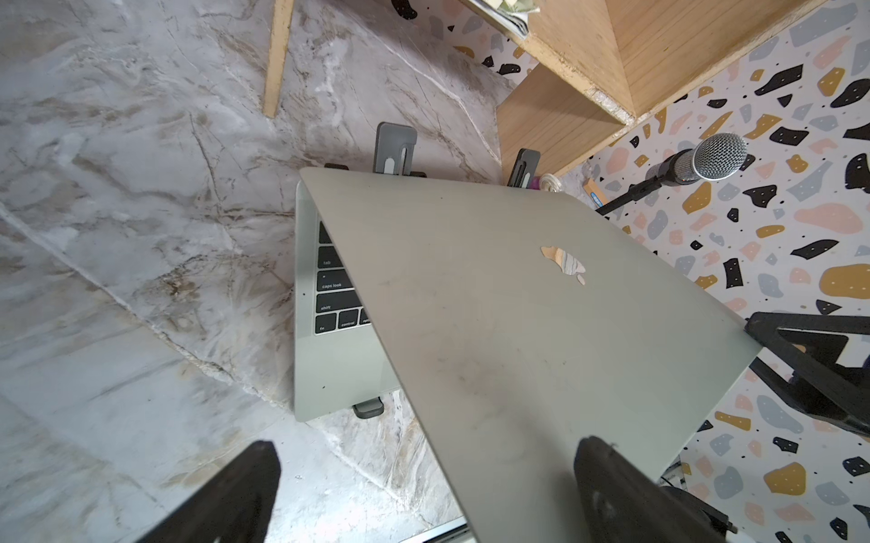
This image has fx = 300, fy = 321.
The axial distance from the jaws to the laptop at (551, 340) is 2.3 inches.
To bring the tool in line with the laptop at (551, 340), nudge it right.
